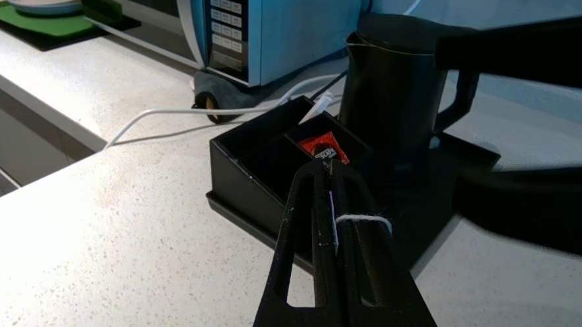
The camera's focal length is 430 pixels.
Going by depth from the camera, is the spot at (58, 280) the nearer one relative to the spot at (570, 140)? Format: JSON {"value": true}
Please determine whether the spot at (44, 99) is closer to the camera than the spot at (305, 134). Format: JSON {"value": false}
Let me know the depth of the spot at (101, 48). Give it in inches. Roughly is fine. Format: JSON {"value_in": 35}
